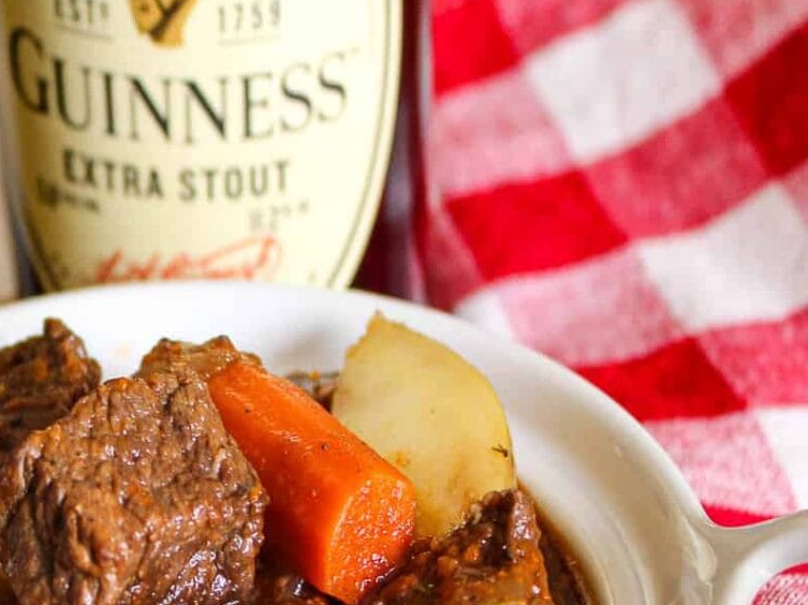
Which of the two, the chunk of beef at x=128, y=516 or the potato chunk at x=425, y=418, is further from the camera?

the potato chunk

